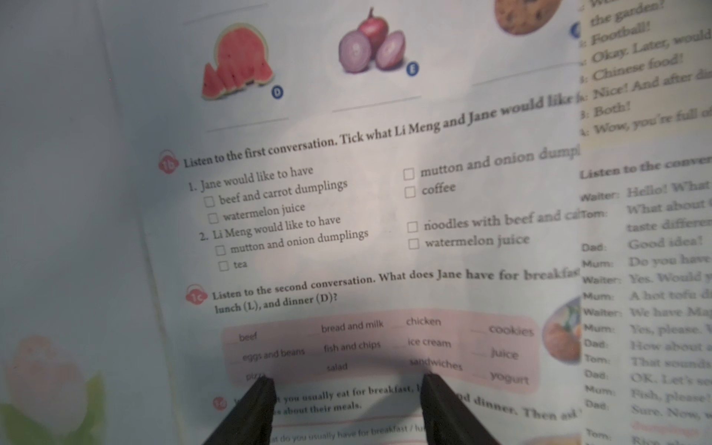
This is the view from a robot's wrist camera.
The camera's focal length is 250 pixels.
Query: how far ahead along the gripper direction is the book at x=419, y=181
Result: ~0.026 meters
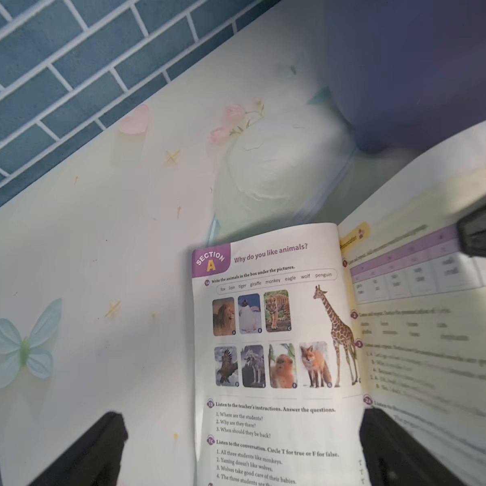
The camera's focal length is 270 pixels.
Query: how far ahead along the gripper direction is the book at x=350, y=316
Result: ~0.121 meters
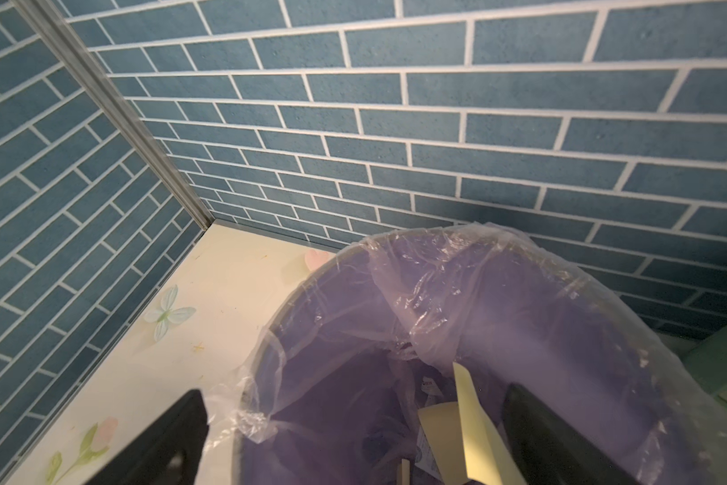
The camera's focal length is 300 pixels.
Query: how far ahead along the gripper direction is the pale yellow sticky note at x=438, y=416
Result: ~0.153 meters
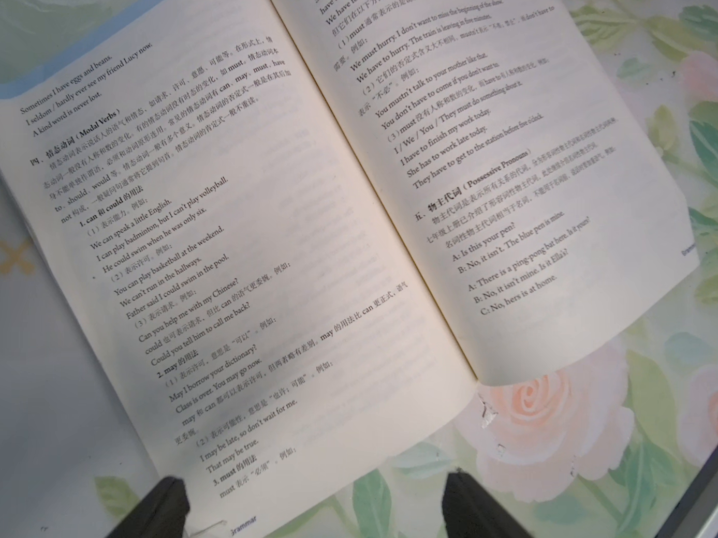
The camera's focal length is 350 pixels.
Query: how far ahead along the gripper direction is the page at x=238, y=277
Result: ~0.107 meters
